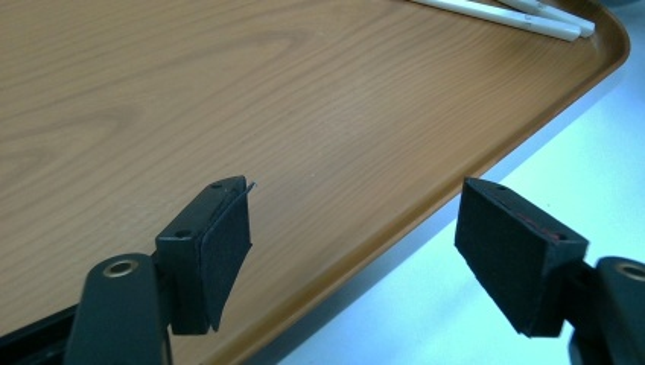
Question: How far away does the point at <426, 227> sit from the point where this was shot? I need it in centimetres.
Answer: 15.0cm

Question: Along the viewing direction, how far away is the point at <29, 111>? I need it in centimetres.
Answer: 15.4cm

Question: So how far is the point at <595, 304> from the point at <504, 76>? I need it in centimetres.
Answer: 16.2cm

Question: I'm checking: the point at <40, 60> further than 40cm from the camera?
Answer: no

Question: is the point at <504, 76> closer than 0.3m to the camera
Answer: yes

